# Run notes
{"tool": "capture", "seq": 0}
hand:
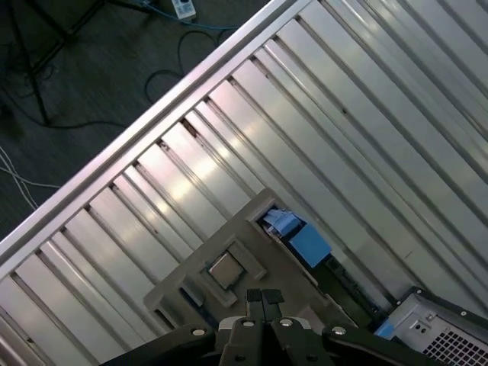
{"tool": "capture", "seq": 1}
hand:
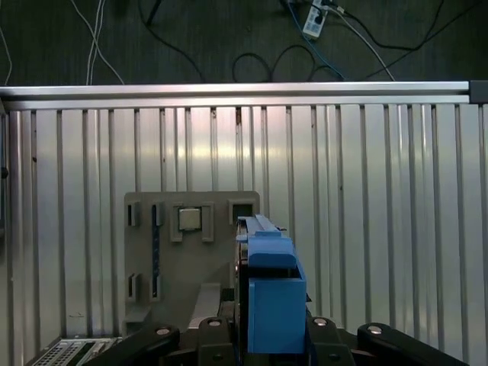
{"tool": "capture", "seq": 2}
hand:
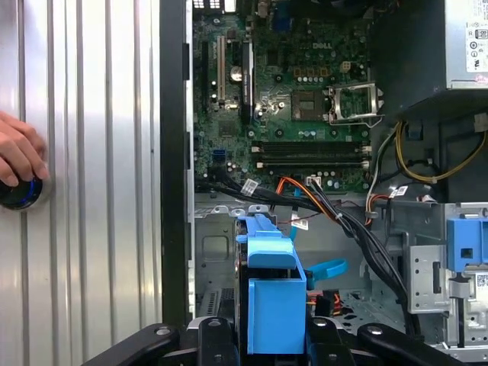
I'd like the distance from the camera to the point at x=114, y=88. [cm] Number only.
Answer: 42
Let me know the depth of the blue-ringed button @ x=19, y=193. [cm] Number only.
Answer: 38
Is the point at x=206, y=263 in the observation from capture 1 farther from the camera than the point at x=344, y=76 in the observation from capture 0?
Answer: Yep.
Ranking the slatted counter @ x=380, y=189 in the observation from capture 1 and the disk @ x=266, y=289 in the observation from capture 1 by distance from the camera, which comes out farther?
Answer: slatted counter
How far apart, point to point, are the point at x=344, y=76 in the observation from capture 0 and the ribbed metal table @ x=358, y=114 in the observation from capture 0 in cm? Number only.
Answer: 5
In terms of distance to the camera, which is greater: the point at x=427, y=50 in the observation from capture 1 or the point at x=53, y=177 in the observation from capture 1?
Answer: point at x=427, y=50 in the observation from capture 1
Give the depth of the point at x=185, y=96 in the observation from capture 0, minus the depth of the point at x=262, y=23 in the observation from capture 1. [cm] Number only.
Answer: -94
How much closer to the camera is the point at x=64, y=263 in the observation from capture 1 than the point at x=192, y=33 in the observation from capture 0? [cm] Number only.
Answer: 77
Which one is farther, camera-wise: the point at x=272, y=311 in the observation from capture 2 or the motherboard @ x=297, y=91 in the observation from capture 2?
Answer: motherboard @ x=297, y=91 in the observation from capture 2
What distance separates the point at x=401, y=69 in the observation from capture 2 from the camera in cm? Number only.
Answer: 35
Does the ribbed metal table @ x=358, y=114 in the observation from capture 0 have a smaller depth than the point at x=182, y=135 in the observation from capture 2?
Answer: Nope.
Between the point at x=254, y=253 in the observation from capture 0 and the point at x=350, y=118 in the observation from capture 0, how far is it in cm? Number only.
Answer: 21
